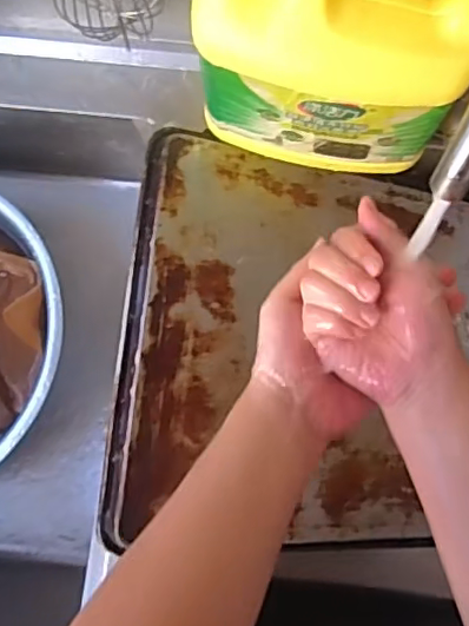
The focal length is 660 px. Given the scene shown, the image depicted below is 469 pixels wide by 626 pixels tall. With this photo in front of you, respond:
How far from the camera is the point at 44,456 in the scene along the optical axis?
0.925 m

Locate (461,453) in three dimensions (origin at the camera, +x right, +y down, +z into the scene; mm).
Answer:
(149, 89, 449)

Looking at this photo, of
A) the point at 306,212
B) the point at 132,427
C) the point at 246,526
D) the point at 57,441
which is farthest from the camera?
the point at 57,441

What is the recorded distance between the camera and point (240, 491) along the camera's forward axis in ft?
1.404

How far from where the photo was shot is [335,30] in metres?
0.442

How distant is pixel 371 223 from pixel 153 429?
0.929ft

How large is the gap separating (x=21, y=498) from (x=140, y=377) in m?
0.390

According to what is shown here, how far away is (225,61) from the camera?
1.615 ft

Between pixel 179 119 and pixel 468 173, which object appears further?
pixel 179 119

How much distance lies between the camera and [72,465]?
92.0 cm

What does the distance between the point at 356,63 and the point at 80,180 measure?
0.581m

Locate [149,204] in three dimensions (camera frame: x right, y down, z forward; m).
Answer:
(-0.083, -0.107, 0.641)

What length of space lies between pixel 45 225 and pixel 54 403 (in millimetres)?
246

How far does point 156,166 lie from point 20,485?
1.636 ft

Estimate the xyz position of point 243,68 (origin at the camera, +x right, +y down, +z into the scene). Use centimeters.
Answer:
(0.7, -19.0, 49.4)

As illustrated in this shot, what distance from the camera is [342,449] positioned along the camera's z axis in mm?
721

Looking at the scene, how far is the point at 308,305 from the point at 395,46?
0.643 feet

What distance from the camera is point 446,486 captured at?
452mm

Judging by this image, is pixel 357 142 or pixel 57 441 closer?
pixel 357 142

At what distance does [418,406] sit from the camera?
0.462m

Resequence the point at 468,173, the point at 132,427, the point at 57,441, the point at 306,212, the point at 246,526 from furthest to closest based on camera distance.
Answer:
the point at 57,441 → the point at 306,212 → the point at 132,427 → the point at 246,526 → the point at 468,173

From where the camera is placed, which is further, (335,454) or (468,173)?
(335,454)

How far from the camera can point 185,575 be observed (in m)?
0.389
